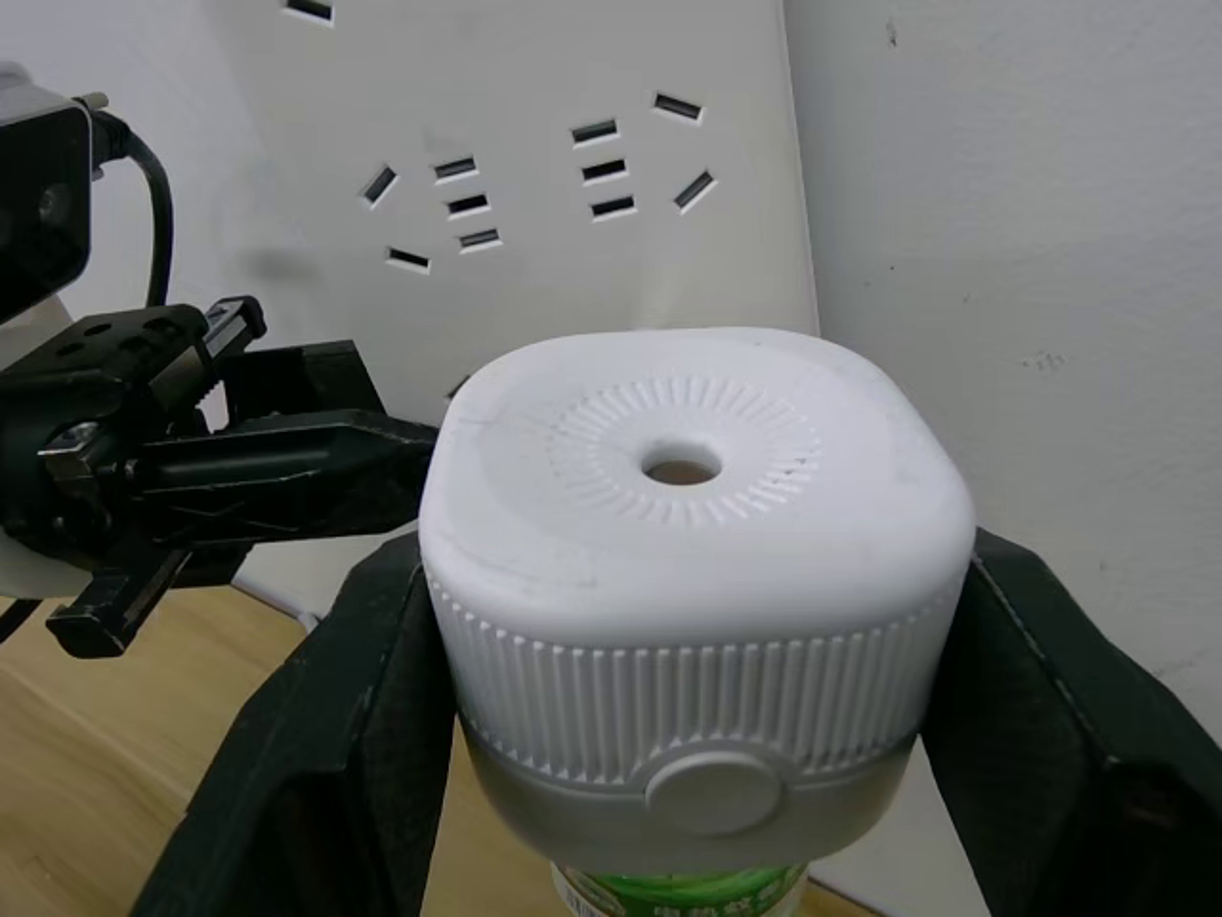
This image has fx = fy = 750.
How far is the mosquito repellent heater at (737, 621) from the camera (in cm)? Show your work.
Real size ≈ 4.9 cm
Edge pixels: (438, 621), (951, 621)
Size in pixels = 951 − 438 = 513 px
Depth = focal length × real size ÷ size in pixels = 750 × 4.9 ÷ 513 = 7.2 cm
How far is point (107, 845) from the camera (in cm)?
34.1
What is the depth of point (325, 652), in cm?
6.9
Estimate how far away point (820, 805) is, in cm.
7.6
